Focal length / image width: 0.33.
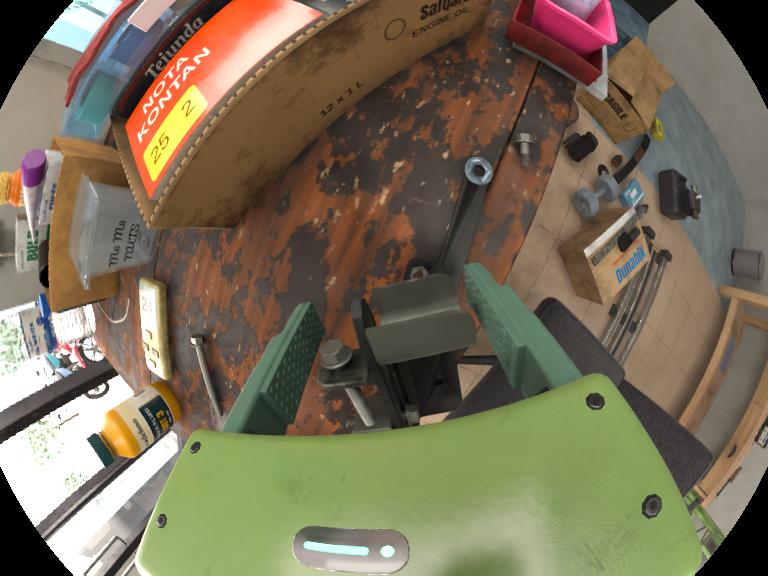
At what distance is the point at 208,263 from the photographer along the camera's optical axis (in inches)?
8.39

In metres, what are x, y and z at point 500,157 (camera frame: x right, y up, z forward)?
(0.095, 0.106, 0.174)

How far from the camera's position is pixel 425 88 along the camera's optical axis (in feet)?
0.551

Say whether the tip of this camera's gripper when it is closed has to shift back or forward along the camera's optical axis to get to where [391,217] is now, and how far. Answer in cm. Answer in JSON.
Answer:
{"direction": "forward", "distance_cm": 4.4}

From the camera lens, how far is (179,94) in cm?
9.5

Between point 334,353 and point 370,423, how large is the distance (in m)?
0.062

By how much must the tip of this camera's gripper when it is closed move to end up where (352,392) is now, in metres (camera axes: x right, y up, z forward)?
(-0.020, -0.051, -0.016)

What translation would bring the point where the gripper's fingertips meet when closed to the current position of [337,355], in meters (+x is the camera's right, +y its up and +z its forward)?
(-0.025, -0.026, -0.031)

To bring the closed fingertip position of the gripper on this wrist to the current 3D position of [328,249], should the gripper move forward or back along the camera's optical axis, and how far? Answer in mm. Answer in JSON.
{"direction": "forward", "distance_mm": 53}

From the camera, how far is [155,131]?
10.0 cm

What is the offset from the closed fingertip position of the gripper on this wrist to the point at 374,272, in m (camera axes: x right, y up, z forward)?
(-0.011, 0.018, 0.053)

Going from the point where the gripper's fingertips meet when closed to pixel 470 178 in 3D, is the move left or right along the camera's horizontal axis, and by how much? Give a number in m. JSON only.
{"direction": "right", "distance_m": 0.062}

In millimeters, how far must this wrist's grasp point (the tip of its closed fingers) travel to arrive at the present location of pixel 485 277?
56

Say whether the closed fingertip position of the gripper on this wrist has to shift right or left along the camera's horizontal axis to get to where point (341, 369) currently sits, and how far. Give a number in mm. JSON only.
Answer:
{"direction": "left", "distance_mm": 24}

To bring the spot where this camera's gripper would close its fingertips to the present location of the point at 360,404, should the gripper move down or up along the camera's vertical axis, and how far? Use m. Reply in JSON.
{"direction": "down", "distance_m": 0.060}

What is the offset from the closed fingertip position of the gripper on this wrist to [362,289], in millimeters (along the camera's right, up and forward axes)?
(-20, 5, 56)

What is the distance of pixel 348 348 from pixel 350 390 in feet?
0.081

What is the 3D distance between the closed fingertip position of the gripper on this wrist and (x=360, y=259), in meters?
0.063

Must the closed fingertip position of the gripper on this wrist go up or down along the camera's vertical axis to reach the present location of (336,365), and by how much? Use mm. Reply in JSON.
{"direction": "down", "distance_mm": 31}
